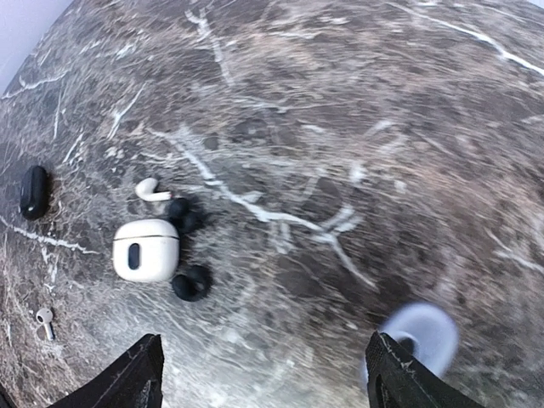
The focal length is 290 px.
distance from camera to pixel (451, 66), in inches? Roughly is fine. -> 8 in
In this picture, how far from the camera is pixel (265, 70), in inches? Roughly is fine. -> 9 in
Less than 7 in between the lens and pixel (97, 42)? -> no
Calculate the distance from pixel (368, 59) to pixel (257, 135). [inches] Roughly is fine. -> 5 in
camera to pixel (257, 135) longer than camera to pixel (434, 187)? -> yes
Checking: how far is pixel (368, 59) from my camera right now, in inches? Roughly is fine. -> 9 in
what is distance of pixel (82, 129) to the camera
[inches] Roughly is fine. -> 11 in
